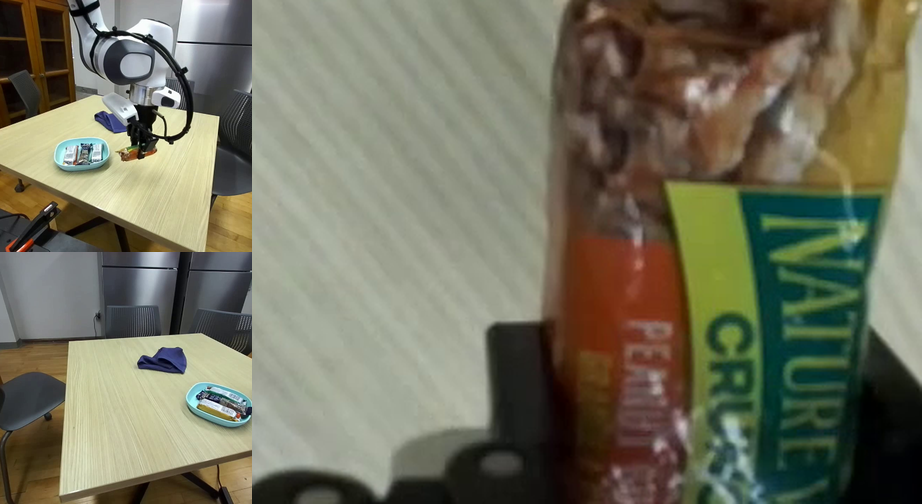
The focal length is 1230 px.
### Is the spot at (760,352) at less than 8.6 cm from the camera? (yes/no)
no

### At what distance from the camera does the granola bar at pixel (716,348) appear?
approximately 14.1 cm

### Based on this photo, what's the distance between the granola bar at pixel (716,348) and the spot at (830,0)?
approximately 3.9 cm

